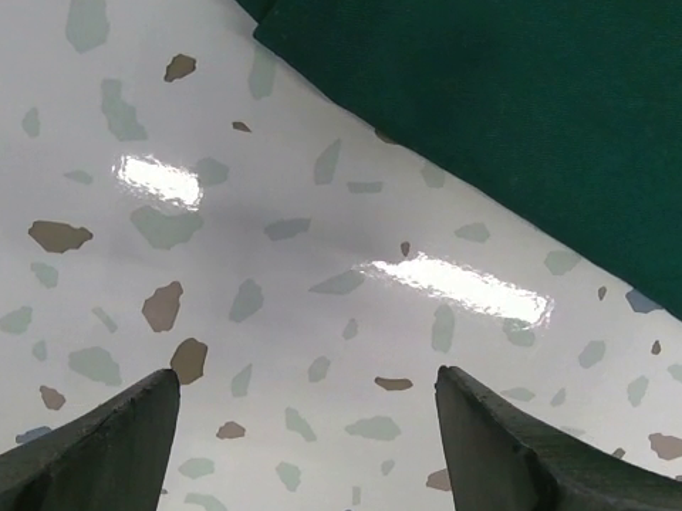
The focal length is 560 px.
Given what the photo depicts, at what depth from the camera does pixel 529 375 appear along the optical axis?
0.670 ft

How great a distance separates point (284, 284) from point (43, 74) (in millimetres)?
94

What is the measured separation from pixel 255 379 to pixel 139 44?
0.116 m

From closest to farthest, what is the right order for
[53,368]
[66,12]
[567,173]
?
1. [66,12]
2. [567,173]
3. [53,368]

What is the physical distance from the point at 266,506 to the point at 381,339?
0.299 ft

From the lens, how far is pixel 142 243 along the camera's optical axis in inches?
7.05

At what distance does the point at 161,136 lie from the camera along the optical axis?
167 millimetres

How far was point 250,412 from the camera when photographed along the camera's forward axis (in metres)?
0.206

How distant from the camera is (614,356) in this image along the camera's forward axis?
203mm

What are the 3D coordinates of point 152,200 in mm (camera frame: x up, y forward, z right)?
(17, 174, -59)

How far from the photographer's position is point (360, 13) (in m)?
0.155

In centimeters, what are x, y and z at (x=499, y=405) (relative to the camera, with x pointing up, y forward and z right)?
(-3.0, 11.1, 3.2)

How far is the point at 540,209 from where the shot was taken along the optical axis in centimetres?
17.8

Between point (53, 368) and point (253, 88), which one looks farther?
point (53, 368)

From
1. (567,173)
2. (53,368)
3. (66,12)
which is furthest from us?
(53,368)

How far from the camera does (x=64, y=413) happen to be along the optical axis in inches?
7.99

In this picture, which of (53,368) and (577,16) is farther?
(53,368)

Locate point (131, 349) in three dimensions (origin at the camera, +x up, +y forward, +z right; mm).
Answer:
(-33, 194, -74)

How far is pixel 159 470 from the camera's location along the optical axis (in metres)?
0.128

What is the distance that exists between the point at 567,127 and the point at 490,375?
0.091 metres

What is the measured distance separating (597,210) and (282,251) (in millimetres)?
103
